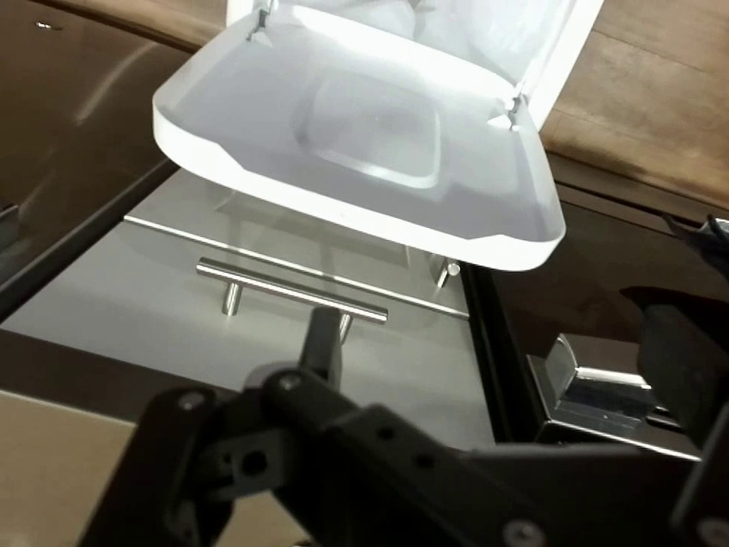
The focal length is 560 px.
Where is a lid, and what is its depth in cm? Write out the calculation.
Pixel: (358, 109)
Edges: (175, 73), (538, 132)
Apparent span = √((538 - 175)² + (132 - 73)²) = 368 px
Physical span ≈ 29.1 cm
Distance = focal length × physical span / apparent span = 560 × 29.1 / 368 = 44.3 cm
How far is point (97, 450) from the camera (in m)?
0.273
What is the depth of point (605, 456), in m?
0.096
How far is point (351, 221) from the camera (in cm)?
30.7
